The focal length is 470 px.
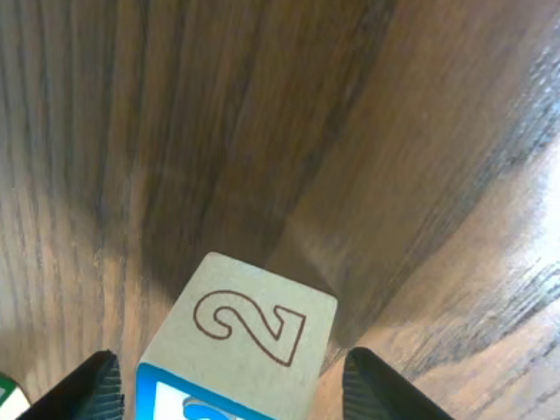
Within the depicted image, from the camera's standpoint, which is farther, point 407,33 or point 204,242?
point 204,242

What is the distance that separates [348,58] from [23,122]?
0.228ft

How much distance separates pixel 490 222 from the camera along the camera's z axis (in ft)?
0.256

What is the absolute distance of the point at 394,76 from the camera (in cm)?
6.9

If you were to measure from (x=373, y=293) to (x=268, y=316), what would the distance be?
0.021 metres

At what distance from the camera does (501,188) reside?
0.243ft

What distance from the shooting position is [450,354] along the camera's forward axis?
96 mm

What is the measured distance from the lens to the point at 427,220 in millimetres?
81

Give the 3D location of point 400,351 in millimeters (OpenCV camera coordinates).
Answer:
(25, 30, 100)

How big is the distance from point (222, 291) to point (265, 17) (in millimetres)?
49

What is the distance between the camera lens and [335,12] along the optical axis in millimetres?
66

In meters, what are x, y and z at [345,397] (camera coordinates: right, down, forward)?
(0.013, 0.038, 0.096)

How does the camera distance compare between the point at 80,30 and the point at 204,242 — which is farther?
the point at 204,242

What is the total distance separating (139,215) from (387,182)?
0.173 ft

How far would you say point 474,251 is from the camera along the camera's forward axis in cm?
8.2

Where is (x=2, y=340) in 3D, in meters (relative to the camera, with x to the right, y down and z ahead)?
(-0.100, 0.047, 0.157)

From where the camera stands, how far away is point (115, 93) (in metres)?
0.083

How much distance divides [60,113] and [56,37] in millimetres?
16

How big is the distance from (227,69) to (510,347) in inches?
2.84

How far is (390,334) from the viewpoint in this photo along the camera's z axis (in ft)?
0.322
